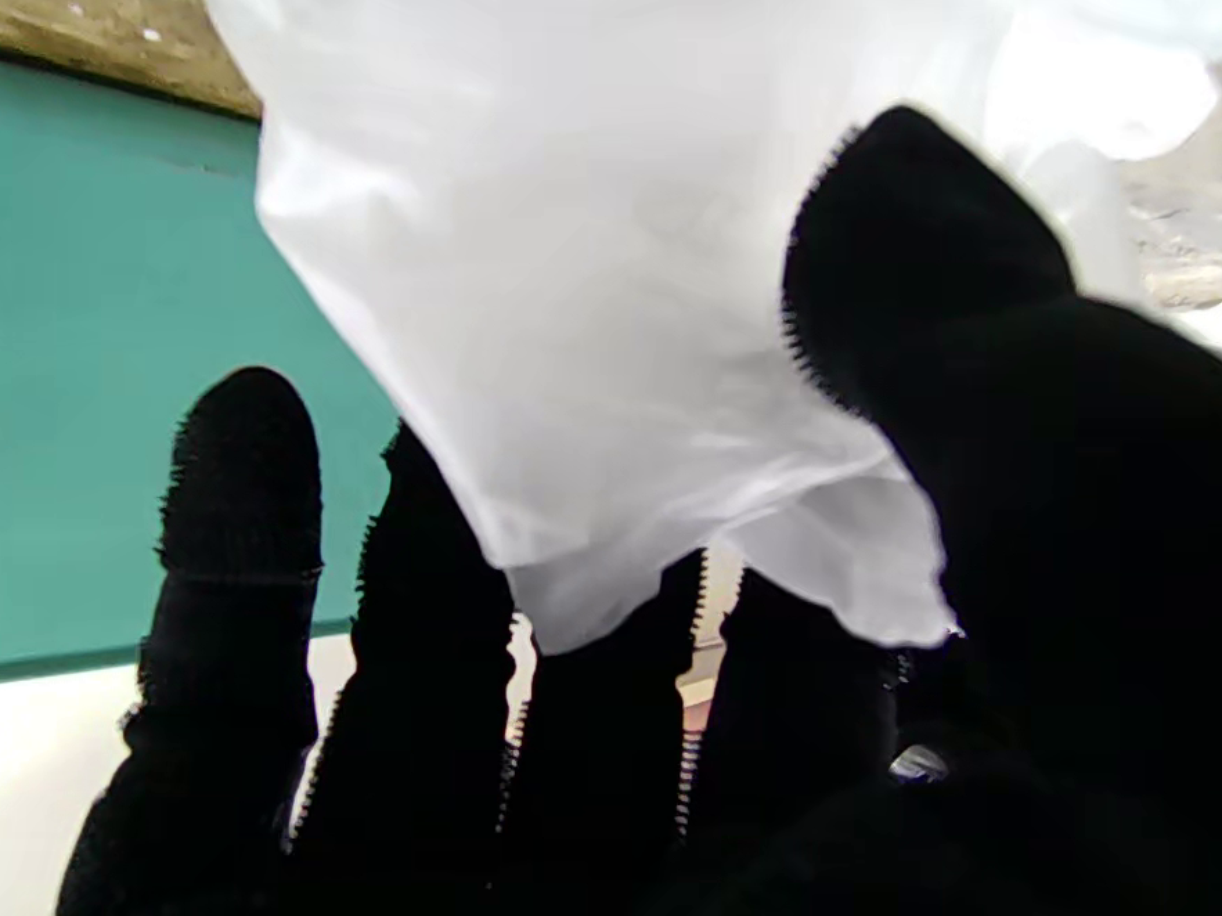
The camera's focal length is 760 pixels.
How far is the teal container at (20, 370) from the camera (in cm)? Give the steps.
Physical span: about 14.4 cm
Edges: (48, 672), (125, 91)
Span in the image = sqrt((125 - 48)^2 + (672 - 91)^2) = 586 px
Distance = focal length * physical span / span in the image = 760 * 14.4 / 586 = 18.7 cm
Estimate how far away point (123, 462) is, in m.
0.192
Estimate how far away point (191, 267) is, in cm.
19.8
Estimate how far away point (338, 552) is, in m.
0.230
